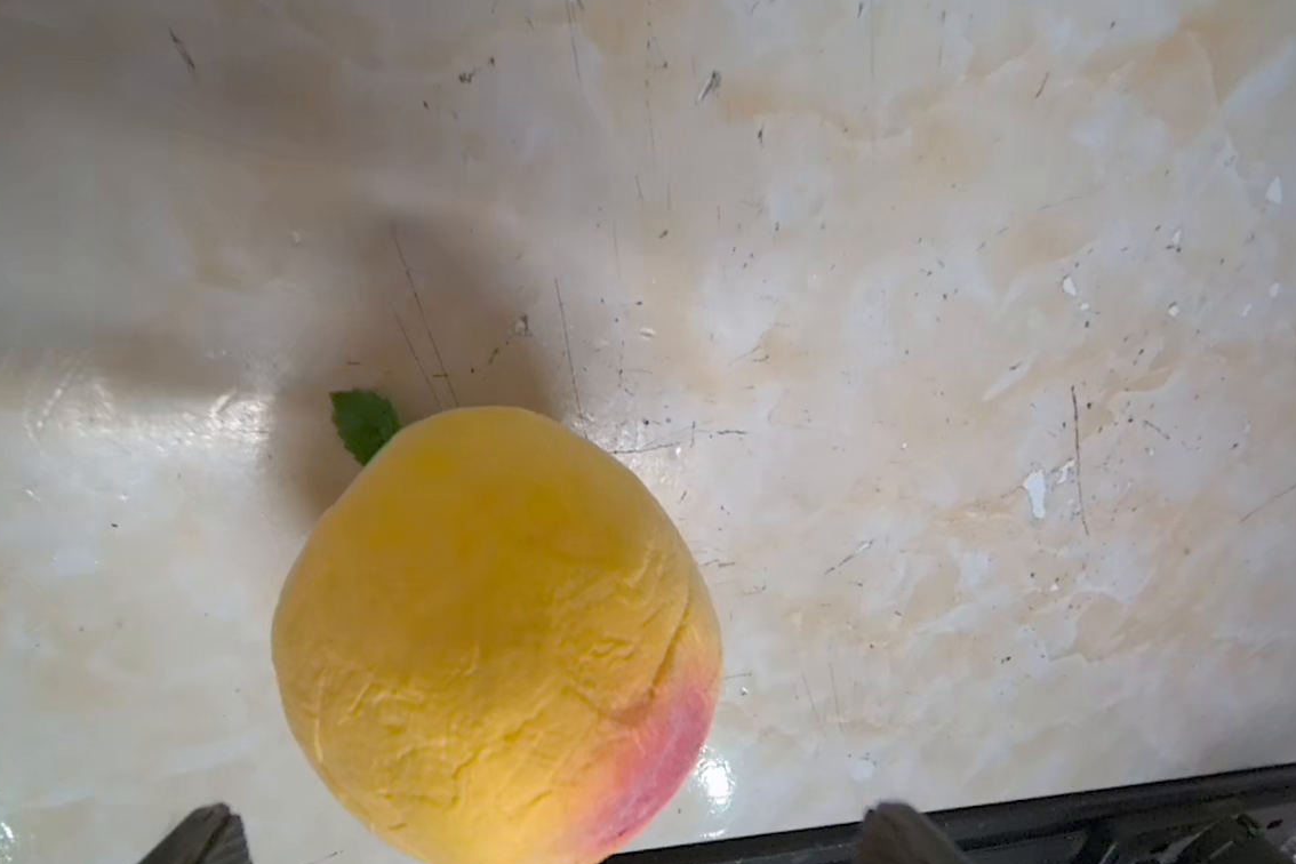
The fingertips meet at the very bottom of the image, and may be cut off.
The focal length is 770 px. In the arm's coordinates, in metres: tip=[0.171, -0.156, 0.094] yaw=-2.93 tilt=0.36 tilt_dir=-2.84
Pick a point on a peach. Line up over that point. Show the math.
Peach: pixel (494, 648)
Going straight down, the gripper lands at: (510, 782)
Gap right in the image ≈ 0.000 m
Gap up in the image ≈ 0.015 m
Image right, in the arm's axes = (cos(yaw), sin(yaw)) = (cos(-2.93), sin(-2.93)) = (-0.978, -0.210)
Image up, in the arm's axes = (-sin(yaw), cos(yaw)) = (0.210, -0.978)
Move = gap right × image right + gap up × image up = 0.000 × (-0.978, -0.210) + 0.015 × (0.210, -0.978) = (0.003, -0.015) m
Goal = tip + move = (0.171, -0.156) + (0.003, -0.015) = (0.174, -0.171) m
Distance to move = √(0.003² + (-0.015)²) = 0.015 m
Already lined up (within 0.02 m)? 0.015 < 0.02, so yes
